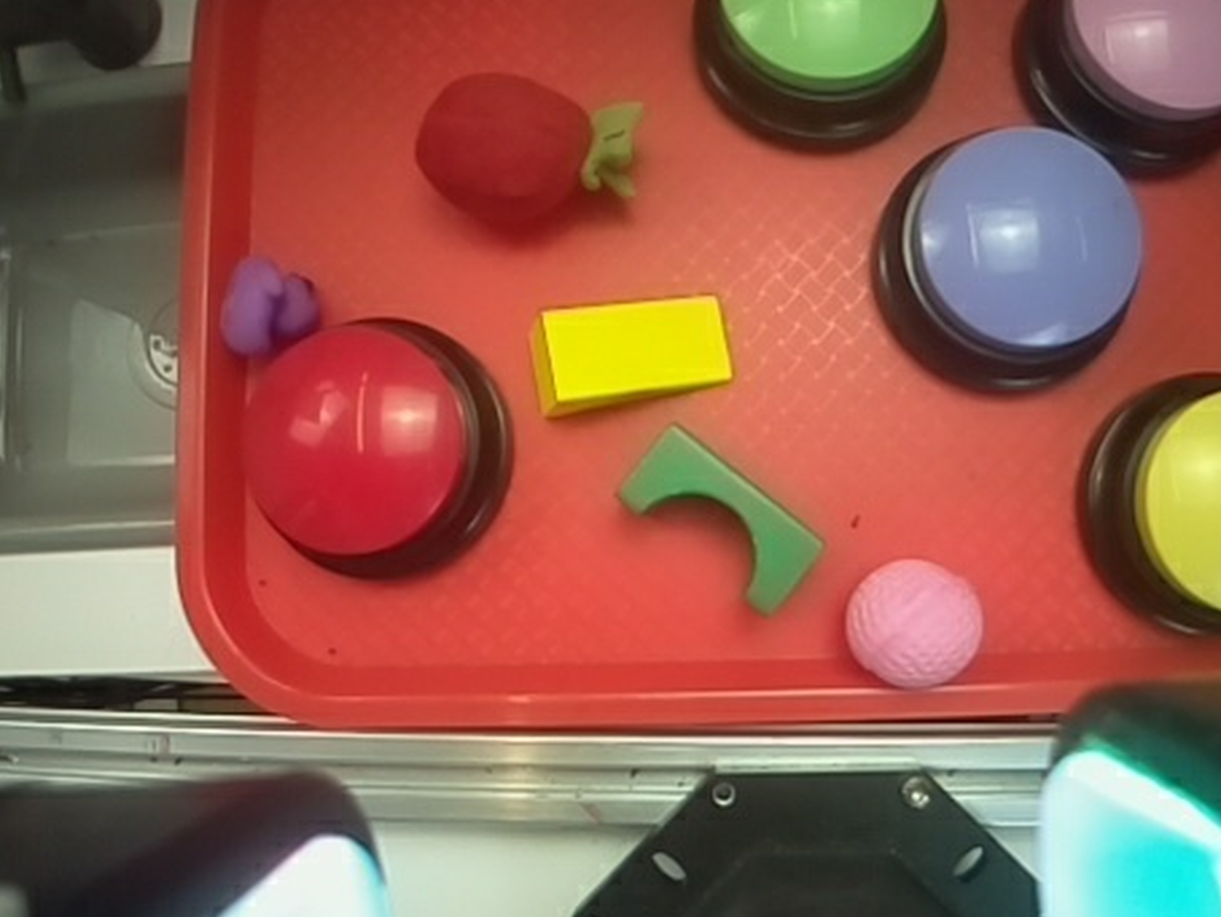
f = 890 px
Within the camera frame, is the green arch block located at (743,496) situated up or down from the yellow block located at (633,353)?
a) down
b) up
a
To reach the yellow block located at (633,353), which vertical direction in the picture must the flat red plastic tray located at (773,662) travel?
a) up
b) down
a
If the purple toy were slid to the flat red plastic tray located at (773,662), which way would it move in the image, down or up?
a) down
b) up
a
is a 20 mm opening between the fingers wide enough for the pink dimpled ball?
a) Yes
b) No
b
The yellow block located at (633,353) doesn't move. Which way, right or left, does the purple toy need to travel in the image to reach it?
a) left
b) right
b
